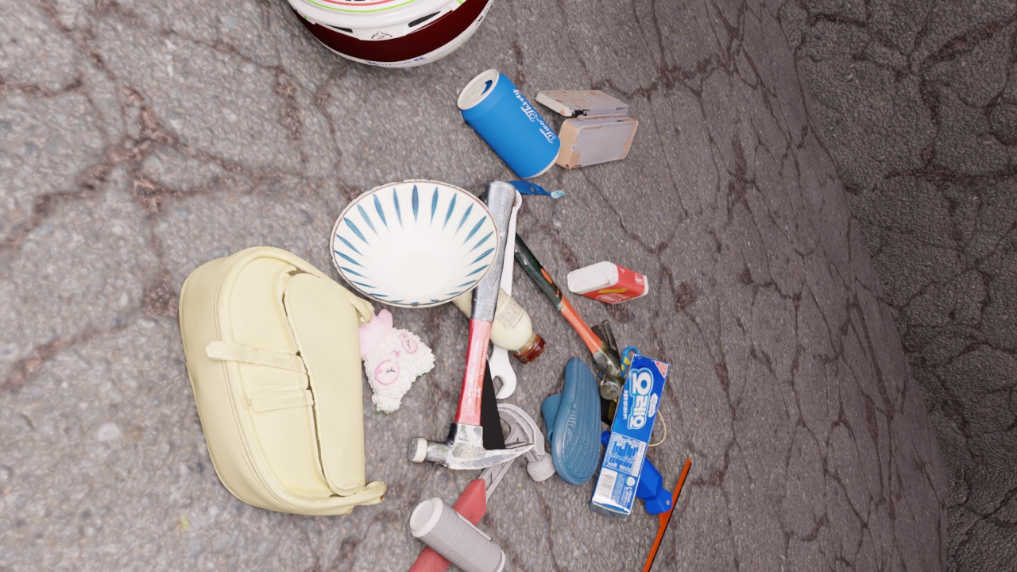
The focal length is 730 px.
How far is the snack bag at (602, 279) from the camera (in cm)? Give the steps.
Edge pixels: (572, 271), (646, 294)
Real size across the view ≈ 11.9 cm
Size in pixels = √((646 − 572)² + (294 − 271)²) = 77 px
Distance from the camera = focal length × real size / size in pixels = 730 × 11.9 / 77 = 112.8 cm
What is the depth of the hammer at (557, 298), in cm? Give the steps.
Edge pixels: (512, 212), (621, 386)
Real size across the view ≈ 28.5 cm
Size in pixels = √((621 − 512)² + (386 − 212)²) = 205 px
Distance from the camera = focal length × real size / size in pixels = 730 × 28.5 / 205 = 101.5 cm
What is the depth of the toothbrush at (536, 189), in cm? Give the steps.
Edge pixels: (511, 184), (563, 191)
Real size across the view ≈ 7.8 cm
Size in pixels = √((563 − 511)² + (191 − 184)²) = 52 px
Distance from the camera = focal length × real size / size in pixels = 730 × 7.8 / 52 = 109.5 cm
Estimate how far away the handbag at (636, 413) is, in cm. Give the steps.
Edge pixels: (649, 367), (641, 449)
Real size across the view ≈ 13.0 cm
Size in pixels = √((649 − 641)² + (449 − 367)²) = 82 px
Distance from the camera = focal length × real size / size in pixels = 730 × 13.0 / 82 = 115.7 cm
